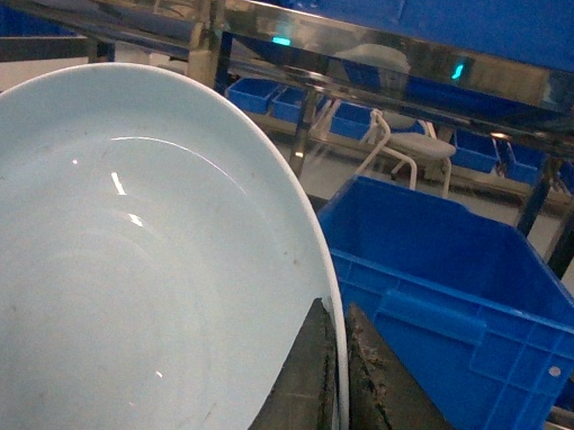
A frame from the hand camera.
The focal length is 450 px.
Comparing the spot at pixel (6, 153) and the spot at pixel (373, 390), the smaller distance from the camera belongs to the spot at pixel (373, 390).
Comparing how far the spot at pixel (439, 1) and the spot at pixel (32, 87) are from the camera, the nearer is the spot at pixel (32, 87).
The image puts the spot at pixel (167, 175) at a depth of 134 mm.
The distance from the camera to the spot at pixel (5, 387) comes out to 130 mm.
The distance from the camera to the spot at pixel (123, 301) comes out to 128 mm.
